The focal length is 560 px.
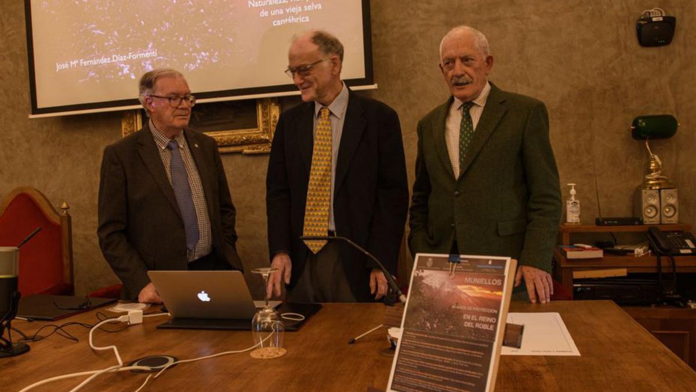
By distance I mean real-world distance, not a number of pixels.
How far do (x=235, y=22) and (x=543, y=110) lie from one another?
209 cm

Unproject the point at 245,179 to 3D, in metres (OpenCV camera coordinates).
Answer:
(-0.65, -0.10, 3.51)

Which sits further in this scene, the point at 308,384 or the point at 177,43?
the point at 177,43

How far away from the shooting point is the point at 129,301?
2.10 metres

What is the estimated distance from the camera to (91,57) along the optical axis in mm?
3633

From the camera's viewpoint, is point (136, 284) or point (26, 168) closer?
point (136, 284)

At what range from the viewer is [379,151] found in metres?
2.26

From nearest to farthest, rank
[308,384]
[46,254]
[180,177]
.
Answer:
[308,384] < [180,177] < [46,254]

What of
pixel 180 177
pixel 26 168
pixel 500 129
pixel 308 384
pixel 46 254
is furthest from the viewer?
pixel 26 168

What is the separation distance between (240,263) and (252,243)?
892 millimetres

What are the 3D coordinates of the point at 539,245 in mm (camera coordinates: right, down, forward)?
(634, 166, 1848)

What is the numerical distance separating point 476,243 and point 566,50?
1669 millimetres

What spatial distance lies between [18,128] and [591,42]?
375 cm

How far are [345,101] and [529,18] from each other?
147 cm

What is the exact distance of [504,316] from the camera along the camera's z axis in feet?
2.81

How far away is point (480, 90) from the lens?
81.7 inches

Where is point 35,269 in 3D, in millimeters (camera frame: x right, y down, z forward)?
(-1728, 407, 3074)

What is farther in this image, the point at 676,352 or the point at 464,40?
the point at 676,352

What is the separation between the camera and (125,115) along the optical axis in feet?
11.9

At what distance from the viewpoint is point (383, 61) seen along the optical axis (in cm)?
330

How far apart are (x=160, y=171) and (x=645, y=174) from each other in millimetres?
2486

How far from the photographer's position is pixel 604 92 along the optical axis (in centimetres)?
308

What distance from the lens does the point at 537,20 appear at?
3.12 metres
